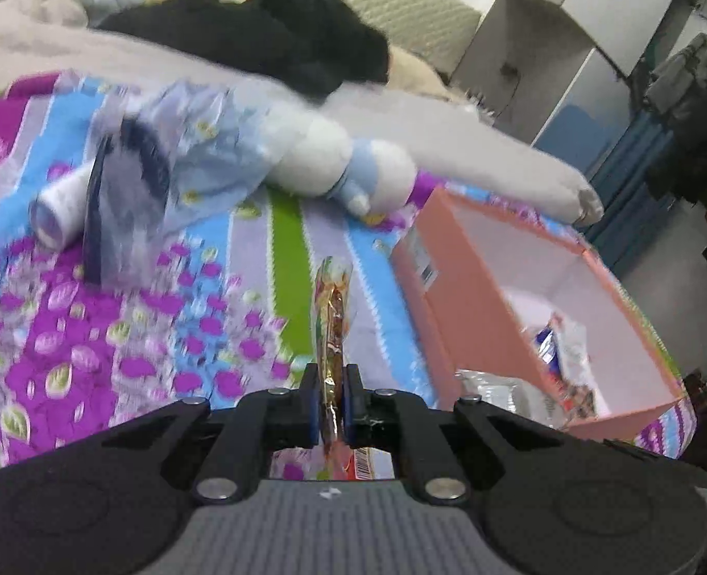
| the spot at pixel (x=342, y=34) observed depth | 77.1 cm |
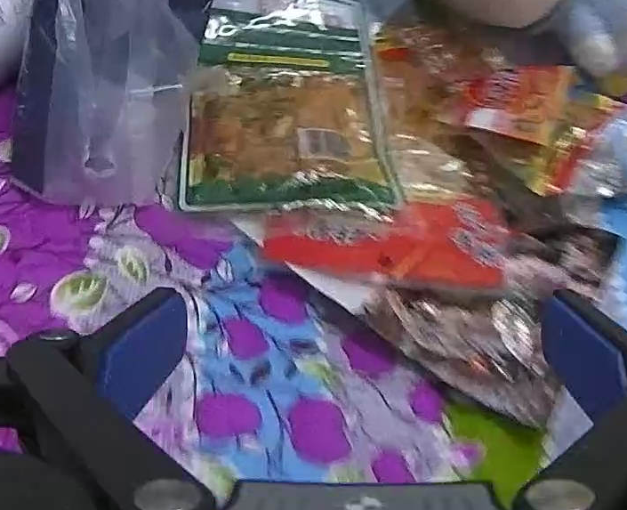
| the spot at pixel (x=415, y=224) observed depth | 28.7 cm |
